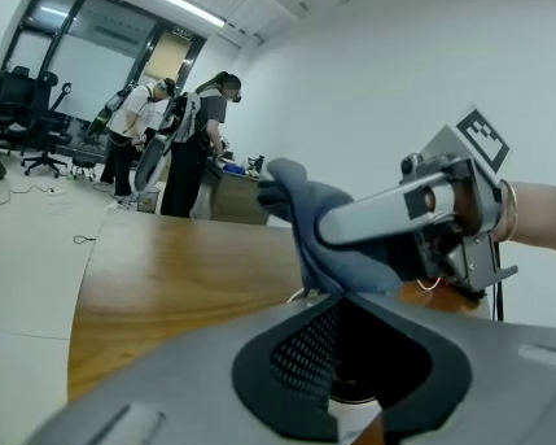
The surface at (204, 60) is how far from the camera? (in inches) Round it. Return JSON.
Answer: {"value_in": 108}
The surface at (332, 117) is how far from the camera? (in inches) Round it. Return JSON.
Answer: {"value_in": 47}
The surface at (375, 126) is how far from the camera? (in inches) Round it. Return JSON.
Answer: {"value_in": 37}
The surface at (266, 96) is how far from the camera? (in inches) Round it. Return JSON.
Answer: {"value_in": 79}
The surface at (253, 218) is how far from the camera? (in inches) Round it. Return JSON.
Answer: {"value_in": 63}
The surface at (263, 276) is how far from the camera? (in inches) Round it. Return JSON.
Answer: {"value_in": 13}
